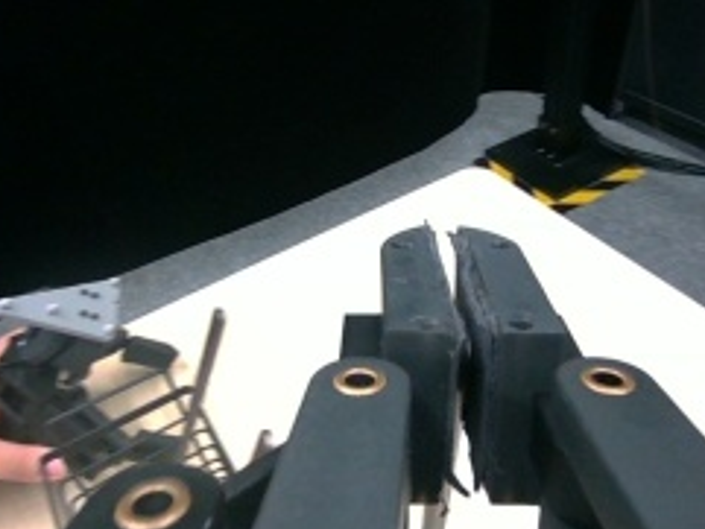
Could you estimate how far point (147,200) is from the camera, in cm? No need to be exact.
Somewhere near 126 cm.
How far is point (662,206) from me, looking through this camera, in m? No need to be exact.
Maybe 1.58 m.
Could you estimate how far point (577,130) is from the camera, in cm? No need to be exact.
Its depth is about 170 cm.
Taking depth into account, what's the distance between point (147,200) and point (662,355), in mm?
Around 1021 mm, point to point.
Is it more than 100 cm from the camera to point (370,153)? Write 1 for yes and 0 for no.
1
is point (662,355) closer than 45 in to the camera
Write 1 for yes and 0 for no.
1
